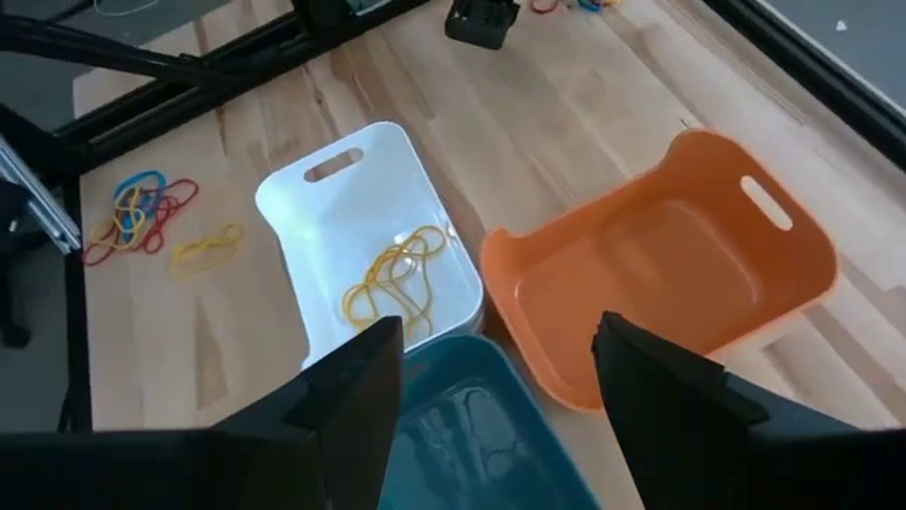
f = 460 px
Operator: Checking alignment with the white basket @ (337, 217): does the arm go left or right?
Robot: left
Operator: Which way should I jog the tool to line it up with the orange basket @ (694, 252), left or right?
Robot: right
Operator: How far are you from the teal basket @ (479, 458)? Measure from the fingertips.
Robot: approx. 10.6 in
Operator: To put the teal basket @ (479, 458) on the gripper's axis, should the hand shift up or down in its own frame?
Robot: down
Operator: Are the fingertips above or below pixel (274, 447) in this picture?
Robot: above
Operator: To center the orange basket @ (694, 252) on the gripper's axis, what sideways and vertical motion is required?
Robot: right by 7.0 in, down by 2.9 in
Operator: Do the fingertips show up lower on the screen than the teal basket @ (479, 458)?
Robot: no
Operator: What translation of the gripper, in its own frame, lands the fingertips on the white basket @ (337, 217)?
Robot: left by 5.3 in, down by 2.6 in, forward by 13.3 in
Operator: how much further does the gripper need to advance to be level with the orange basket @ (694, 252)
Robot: approx. 10.1 in
